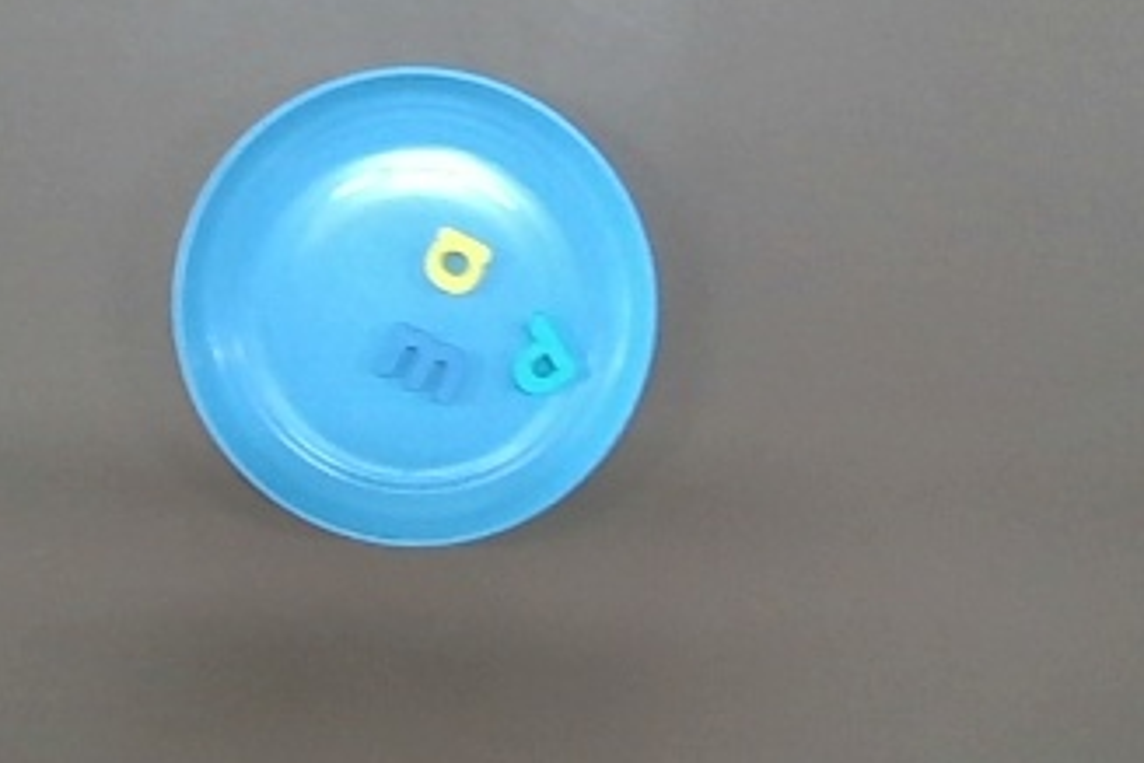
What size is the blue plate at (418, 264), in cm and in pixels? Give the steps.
Physical size ≈ 19.6 cm
Edges: (247, 475), (583, 138)
Size in pixels = √((583 − 247)² + (475 − 138)²) = 476 px
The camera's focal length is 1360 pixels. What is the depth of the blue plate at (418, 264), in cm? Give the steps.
Distance = focal length × physical size ÷ size in pixels = 1360 × 19.6 ÷ 476 = 56.0 cm
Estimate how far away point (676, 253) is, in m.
0.58
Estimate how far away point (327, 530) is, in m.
0.59
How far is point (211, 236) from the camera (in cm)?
55.2
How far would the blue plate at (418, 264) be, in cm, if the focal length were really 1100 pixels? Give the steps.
Distance = focal length × physical size ÷ size in pixels = 1100 × 19.6 ÷ 476 = 45.3 cm
